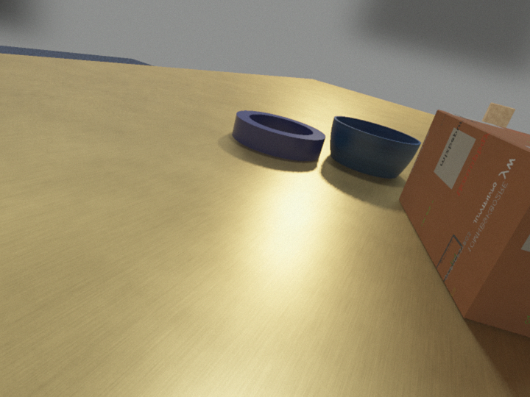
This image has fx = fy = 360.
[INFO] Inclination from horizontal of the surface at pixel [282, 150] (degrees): 90 deg
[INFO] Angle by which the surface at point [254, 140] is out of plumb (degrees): 0 deg
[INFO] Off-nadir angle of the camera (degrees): 67 deg
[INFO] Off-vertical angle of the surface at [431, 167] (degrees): 0 deg
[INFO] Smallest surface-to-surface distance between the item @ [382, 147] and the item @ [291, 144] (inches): 0.3 in
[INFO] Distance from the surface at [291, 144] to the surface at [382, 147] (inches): 3.8 in
